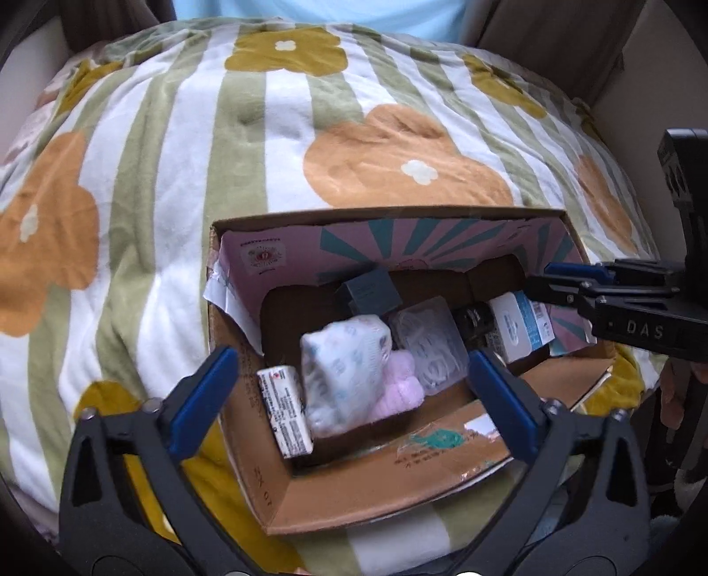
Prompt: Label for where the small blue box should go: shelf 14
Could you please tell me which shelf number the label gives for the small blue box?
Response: The label says the small blue box should go on shelf 14.

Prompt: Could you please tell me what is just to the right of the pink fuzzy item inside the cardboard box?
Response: A clear plastic container

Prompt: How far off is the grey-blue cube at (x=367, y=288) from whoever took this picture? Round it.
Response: ~21 centimetres.

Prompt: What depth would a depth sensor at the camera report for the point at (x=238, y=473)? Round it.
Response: ~10 centimetres.

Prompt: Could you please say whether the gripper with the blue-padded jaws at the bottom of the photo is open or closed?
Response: The gripper is open, with its two jaws spread apart.

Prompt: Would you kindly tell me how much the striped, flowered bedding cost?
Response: I can't tell from the photo.

